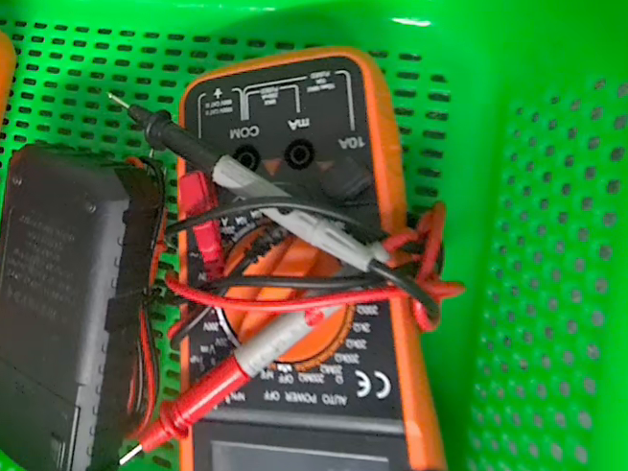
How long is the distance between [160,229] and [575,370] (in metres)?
0.137

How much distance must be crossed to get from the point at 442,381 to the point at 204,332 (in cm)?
8.2

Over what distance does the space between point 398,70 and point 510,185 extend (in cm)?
5.6

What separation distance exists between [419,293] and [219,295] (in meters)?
0.058

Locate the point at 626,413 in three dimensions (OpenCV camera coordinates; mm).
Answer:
(60, 32, 170)

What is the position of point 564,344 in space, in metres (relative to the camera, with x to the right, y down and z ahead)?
(0.057, 0.023, 0.195)

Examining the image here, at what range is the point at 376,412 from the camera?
218 mm

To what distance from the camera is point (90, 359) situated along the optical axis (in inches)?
9.09

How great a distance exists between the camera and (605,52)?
18.8 cm

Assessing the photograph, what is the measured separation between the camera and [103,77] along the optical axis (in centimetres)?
27.7

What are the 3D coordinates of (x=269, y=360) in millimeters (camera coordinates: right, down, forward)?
(-16, 36, 217)

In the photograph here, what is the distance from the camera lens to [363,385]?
21.9cm

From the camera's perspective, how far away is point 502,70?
0.815 ft

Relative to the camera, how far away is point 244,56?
0.874 ft

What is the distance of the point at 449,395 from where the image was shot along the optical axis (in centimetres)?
25.3

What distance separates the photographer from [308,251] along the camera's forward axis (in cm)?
22.0

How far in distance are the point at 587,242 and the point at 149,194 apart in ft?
0.431
